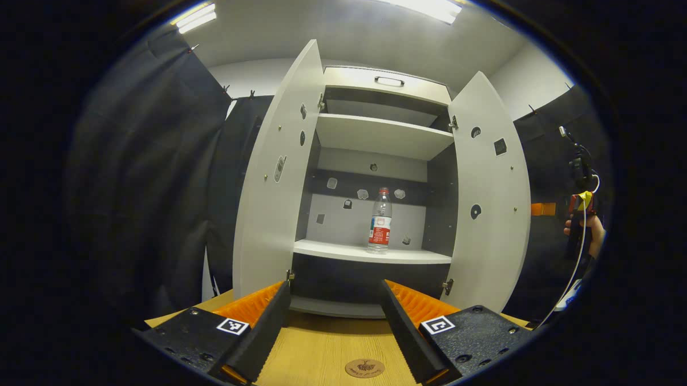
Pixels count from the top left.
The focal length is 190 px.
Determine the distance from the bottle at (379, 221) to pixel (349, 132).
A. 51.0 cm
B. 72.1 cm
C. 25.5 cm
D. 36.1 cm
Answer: D.
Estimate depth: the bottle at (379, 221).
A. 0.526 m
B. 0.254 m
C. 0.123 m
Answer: A.
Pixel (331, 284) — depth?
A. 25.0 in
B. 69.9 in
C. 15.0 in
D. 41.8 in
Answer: A.
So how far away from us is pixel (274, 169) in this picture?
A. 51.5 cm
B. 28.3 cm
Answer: B.
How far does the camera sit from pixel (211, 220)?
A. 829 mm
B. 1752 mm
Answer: A.
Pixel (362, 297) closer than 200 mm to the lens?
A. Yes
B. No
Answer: B.
